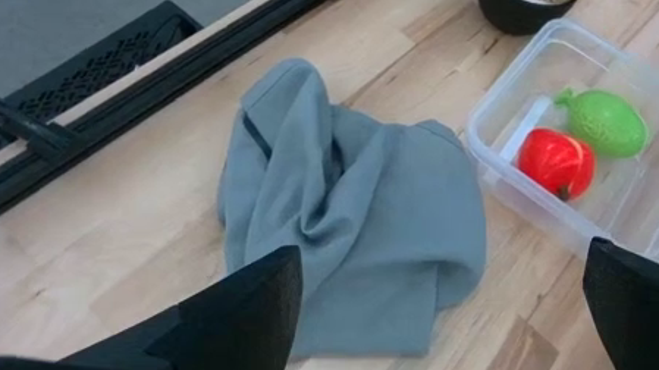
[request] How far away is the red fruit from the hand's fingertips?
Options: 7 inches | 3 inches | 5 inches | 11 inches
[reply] 11 inches
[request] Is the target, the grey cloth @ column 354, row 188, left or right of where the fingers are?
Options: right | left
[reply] left
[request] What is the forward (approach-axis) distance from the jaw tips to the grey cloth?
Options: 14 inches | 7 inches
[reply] 7 inches
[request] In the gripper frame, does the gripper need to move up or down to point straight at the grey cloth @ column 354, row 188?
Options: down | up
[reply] down
